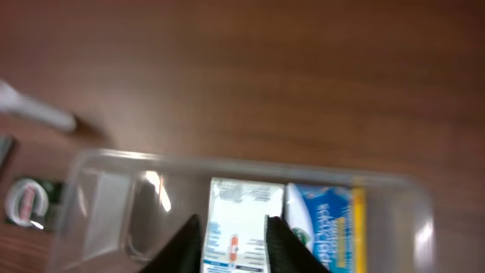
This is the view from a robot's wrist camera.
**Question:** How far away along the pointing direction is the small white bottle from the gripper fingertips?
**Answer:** 203mm.

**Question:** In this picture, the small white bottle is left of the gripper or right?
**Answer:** Left.

